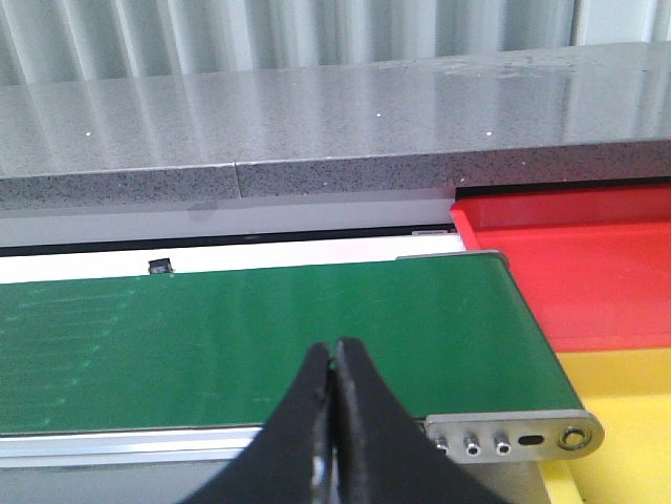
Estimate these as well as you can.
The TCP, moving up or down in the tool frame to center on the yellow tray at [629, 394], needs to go 5.4 in down.
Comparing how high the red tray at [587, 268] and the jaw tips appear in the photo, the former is higher.
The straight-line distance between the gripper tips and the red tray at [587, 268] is 16.6 in.
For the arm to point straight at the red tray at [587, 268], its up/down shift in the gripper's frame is 4.7 in down.
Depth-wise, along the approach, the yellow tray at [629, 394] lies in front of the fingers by 7.0 in.
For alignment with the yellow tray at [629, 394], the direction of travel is right.
